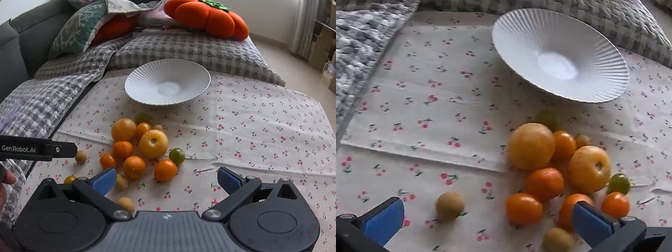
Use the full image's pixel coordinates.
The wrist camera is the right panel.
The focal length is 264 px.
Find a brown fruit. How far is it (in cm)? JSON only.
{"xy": [450, 206], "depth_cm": 22.7}
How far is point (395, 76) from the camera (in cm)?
32.6
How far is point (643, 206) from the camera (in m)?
0.273
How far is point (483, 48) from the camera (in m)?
0.381
